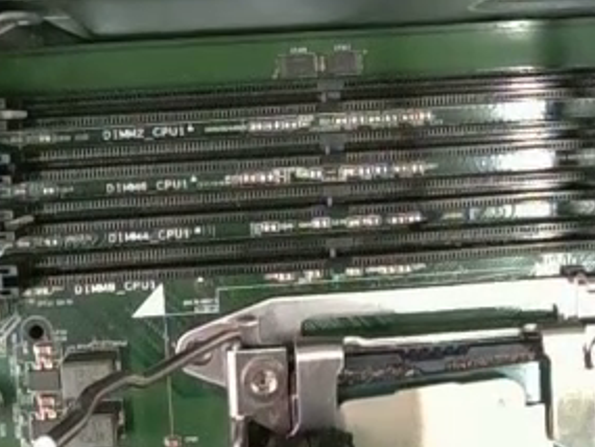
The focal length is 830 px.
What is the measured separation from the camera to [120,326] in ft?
0.54

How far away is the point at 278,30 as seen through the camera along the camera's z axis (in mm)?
159

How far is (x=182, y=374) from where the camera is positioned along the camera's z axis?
0.552 feet

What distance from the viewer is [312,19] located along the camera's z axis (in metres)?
0.16

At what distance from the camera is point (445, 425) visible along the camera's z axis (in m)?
0.17

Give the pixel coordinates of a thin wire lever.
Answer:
(76, 418)

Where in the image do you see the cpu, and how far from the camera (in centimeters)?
(456, 445), 17.1 centimeters

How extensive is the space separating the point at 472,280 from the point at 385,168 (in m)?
0.03

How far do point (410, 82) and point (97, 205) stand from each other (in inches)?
2.61

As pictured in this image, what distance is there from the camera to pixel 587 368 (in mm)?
170

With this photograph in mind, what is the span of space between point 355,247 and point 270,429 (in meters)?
0.04

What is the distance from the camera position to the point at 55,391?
0.17m

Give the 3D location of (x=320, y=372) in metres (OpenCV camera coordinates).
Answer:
(0.004, 0.028, 0.163)

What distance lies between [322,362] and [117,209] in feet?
0.16

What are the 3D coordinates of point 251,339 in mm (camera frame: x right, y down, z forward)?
(-9, 23, 166)

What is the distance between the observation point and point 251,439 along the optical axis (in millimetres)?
166
